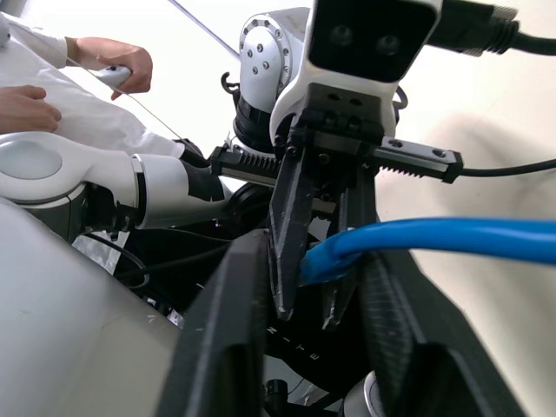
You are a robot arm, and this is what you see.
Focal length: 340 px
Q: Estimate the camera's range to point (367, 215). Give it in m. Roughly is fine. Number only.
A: 0.12
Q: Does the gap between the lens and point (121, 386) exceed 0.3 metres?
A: No.
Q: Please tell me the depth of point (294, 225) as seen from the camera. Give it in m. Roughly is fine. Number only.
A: 0.10
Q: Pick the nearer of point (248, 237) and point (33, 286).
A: point (248, 237)
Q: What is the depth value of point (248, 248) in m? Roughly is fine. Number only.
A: 0.08
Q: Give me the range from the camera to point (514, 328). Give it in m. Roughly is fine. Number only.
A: 0.21
